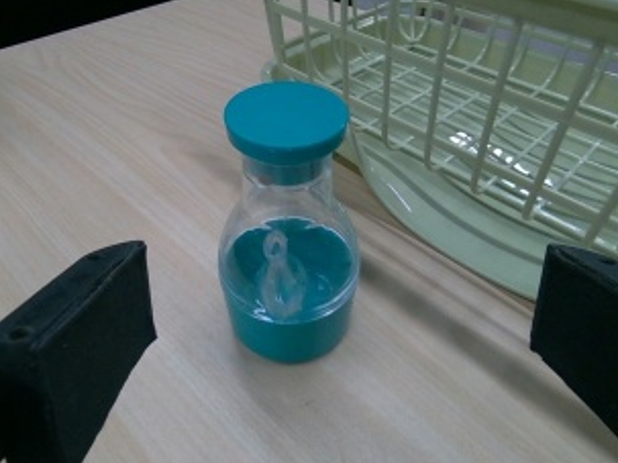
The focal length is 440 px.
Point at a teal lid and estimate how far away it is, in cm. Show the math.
Location: (286, 117)
Endpoints: (225, 123), (345, 123)
Span in the image = 345 - 225 = 120 px
True span: about 4.0 cm
Depth = focal length * true span / span in the image = 440 * 4.0 / 120 = 14.7 cm
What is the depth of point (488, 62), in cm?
37.5
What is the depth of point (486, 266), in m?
0.253
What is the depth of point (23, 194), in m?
0.304
